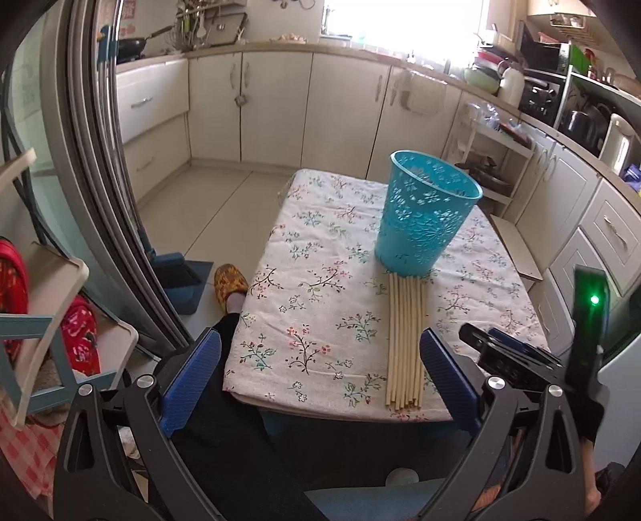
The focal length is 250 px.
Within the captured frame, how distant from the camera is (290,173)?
1.37 metres

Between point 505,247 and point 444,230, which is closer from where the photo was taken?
point 444,230

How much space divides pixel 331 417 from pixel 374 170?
1273 millimetres

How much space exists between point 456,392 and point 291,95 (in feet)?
4.32

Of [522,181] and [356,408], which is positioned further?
[522,181]

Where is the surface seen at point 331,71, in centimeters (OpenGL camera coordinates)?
(6.2, 89.7, -92.0)

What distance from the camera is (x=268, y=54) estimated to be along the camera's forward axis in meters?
0.88

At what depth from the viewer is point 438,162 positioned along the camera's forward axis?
333 millimetres

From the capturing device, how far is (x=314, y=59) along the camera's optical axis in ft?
2.90

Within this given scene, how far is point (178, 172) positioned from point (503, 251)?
5.359 ft

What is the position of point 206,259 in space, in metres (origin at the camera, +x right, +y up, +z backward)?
(-0.440, 0.005, -0.902)

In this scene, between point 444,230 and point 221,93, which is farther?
point 221,93

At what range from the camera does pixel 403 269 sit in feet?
1.16

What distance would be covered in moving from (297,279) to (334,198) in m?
0.22

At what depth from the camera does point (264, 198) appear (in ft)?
3.99

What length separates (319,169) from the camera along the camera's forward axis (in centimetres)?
132.3

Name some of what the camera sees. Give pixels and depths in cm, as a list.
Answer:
- upright teal perforated basket [425,212]: 27.5 cm
- floral tablecloth [312,305]: 30.6 cm

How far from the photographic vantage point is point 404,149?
44.69 inches
